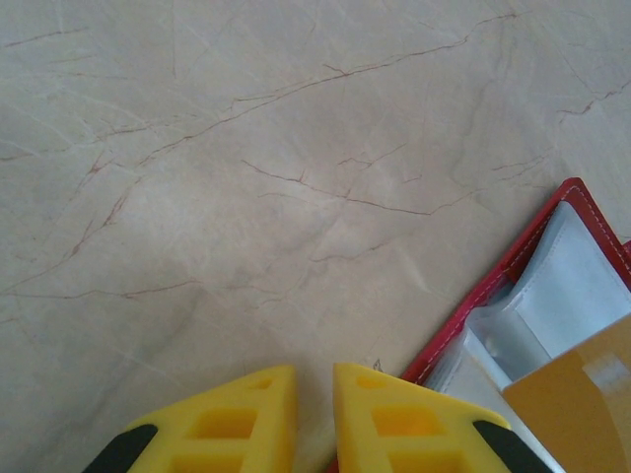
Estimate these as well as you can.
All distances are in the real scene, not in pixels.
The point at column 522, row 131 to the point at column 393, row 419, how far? 0.129 m
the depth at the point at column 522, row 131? 0.151 m
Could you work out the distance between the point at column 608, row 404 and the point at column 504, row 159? 0.085 m
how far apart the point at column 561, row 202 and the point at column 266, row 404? 0.137 m
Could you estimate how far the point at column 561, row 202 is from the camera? 0.147 m
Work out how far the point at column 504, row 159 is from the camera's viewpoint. 0.144 m
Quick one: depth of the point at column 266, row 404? 0.069 m
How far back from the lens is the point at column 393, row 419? 0.071 m
